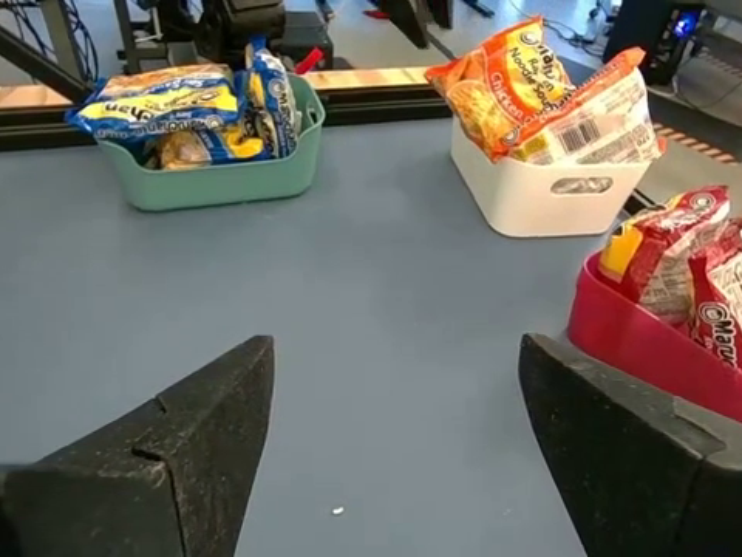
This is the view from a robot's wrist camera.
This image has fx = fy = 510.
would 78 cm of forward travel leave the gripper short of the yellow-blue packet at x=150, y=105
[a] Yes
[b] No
b
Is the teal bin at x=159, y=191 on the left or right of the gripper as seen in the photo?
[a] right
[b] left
b
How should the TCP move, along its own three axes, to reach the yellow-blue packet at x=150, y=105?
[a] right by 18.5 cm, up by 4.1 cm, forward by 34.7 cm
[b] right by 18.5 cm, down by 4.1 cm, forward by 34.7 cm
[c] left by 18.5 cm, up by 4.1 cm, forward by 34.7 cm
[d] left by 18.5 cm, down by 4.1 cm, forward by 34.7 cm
c
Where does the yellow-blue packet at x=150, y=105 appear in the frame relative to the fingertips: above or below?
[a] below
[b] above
b
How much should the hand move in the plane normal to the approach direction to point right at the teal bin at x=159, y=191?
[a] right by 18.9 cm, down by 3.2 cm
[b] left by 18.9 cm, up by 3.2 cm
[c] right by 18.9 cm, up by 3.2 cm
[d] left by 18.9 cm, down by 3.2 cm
d
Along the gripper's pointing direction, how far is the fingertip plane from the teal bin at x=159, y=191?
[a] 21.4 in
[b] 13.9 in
b
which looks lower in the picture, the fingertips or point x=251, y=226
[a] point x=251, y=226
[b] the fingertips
b
